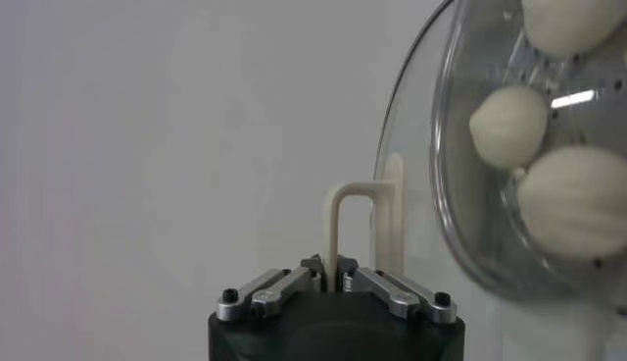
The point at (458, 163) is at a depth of 34.2 cm.
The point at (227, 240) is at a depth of 53.3 cm.
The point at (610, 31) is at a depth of 22.9 cm.
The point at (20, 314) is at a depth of 52.5 cm.
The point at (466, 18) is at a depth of 31.7 cm.
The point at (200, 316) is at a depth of 52.6 cm.
